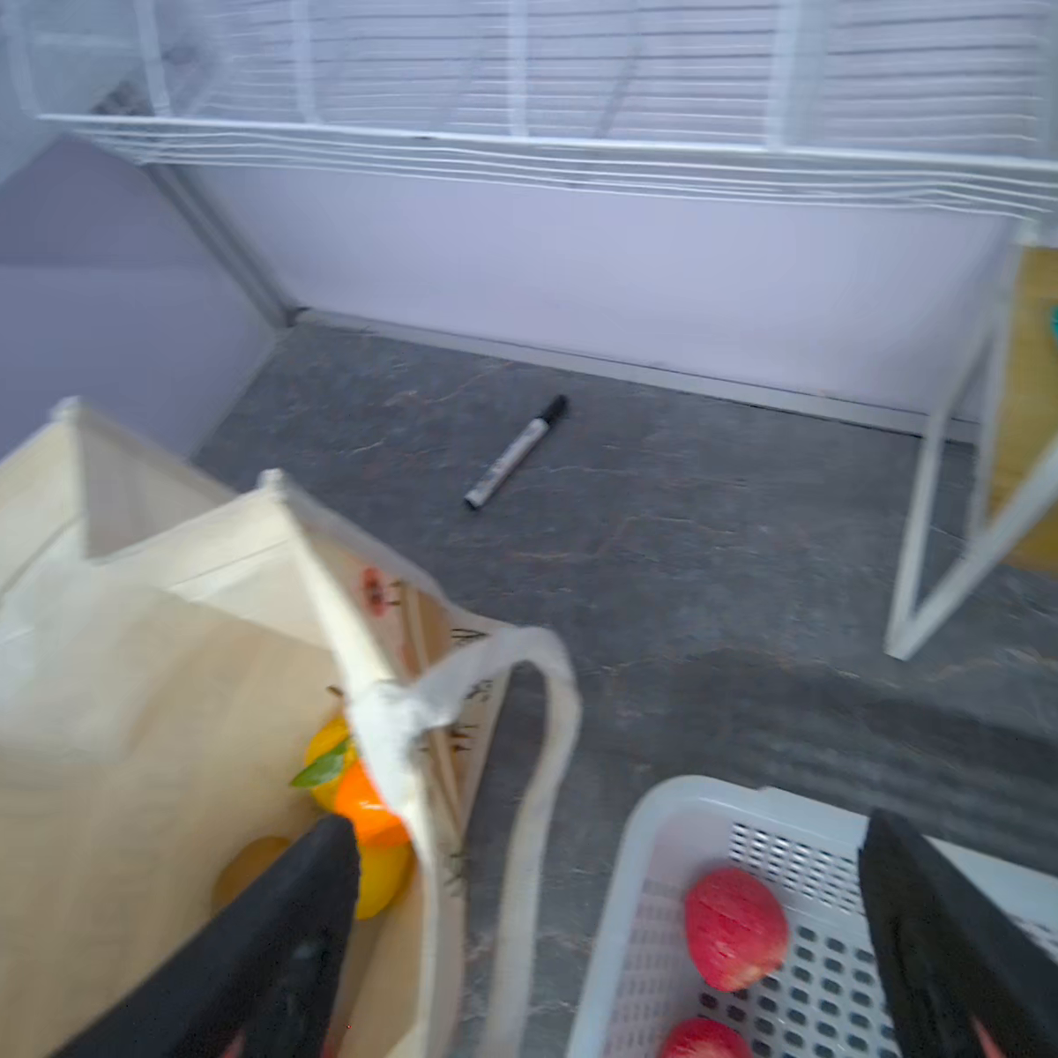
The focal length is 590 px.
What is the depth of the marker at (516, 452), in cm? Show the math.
Physical size: about 13.6 cm
Edges: (468, 507), (566, 397)
Apparent size = sqrt((566 - 468)^2 + (507 - 397)^2) = 147 px
Depth = focal length * physical size / apparent size = 590 * 13.6 / 147 = 54.6 cm
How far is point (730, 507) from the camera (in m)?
0.496
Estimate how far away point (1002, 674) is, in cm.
39.9
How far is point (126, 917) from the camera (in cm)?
31.2
